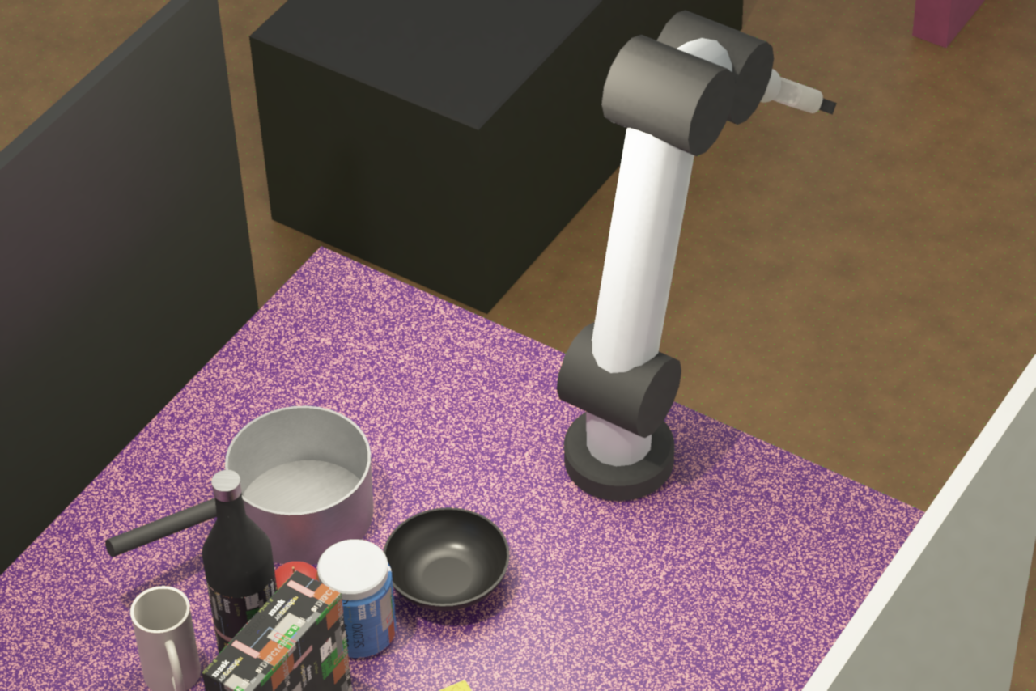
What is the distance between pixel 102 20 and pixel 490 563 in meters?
2.34

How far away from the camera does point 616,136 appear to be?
15.841 feet

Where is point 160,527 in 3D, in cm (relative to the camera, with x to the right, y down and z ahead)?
(-40.5, 20.6, 310.8)

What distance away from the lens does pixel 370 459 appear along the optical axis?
319.4 cm

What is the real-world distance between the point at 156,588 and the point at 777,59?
2.37 metres

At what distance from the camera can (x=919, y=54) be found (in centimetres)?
509.0

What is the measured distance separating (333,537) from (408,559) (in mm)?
92

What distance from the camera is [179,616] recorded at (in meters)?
3.08

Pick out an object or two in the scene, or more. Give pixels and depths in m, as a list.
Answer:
- bottle [235,561]: 2.953 m
- mug [166,639]: 3.012 m

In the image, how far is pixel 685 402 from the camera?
14.748 ft

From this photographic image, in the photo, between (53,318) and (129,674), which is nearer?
(129,674)

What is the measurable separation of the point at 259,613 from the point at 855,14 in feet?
8.53

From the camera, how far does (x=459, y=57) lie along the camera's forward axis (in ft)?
14.64

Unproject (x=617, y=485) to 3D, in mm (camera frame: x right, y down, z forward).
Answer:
(117, 166, 3242)

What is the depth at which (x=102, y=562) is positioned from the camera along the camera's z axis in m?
3.22

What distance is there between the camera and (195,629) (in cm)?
314.8

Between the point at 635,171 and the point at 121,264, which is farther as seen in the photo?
the point at 121,264
